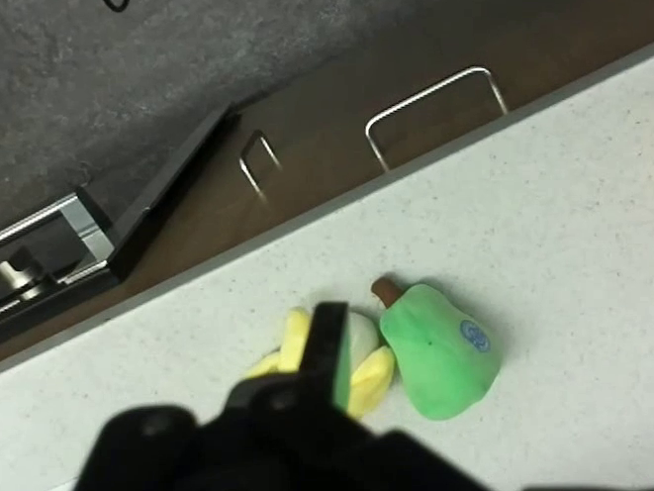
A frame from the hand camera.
Give the pixel coordinates of a banana. Answer: x=369, y=380
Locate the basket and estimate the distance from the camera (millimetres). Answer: I don't see the basket anywhere in the frame.
What's the distance from my viewpoint to the spot at pixel x=609, y=459? Answer: ~531 mm
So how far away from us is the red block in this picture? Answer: I can't find the red block in this picture.
